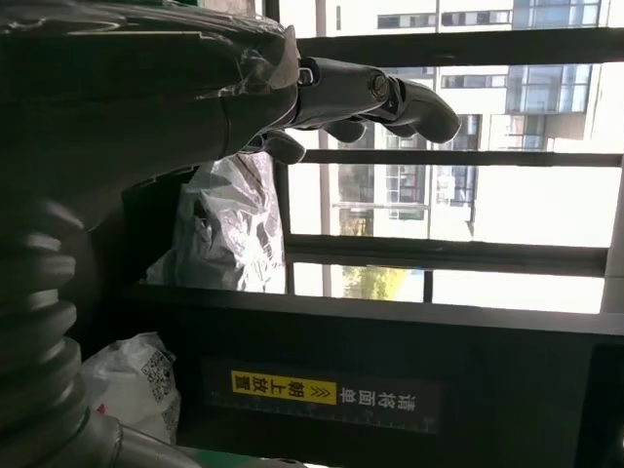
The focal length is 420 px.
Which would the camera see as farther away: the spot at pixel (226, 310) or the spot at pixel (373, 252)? the spot at pixel (373, 252)
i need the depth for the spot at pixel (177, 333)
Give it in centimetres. 34.9 centimetres
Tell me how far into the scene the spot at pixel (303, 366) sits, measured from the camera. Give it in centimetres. 32.3 centimetres
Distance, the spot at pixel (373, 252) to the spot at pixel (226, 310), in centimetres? 205.8 centimetres
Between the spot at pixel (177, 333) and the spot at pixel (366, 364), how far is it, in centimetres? 15.4 centimetres
